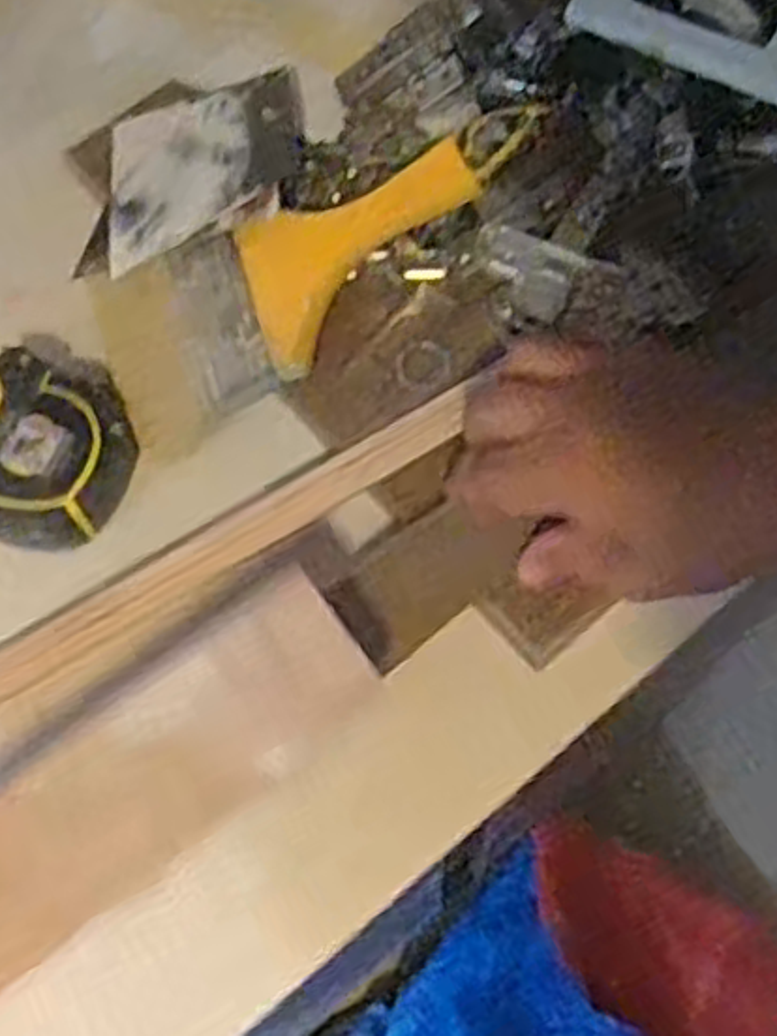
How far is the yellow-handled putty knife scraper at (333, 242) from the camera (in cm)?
50.4
